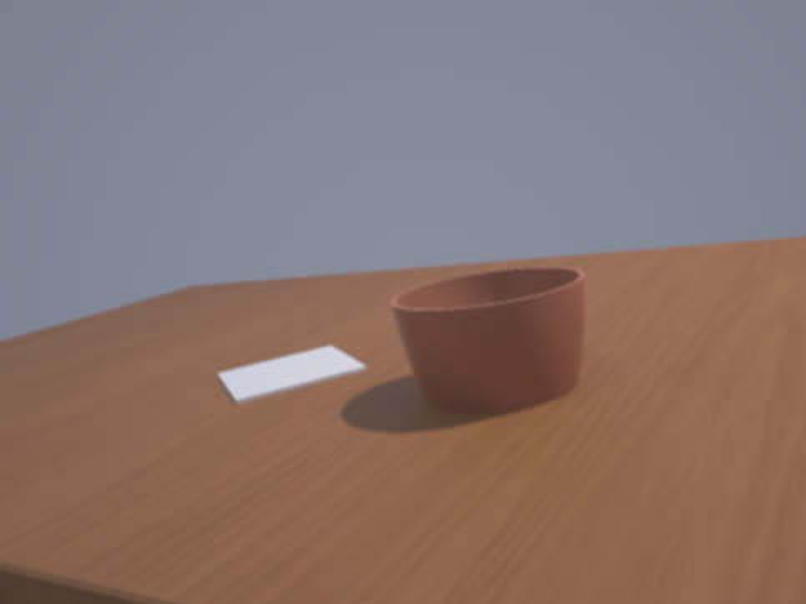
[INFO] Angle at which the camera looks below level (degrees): 10
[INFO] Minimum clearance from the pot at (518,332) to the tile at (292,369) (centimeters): 7.4
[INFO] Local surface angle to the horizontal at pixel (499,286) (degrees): 85
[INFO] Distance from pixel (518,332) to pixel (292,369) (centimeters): 22.8
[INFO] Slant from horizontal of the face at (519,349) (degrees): 81
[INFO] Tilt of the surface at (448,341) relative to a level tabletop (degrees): 83
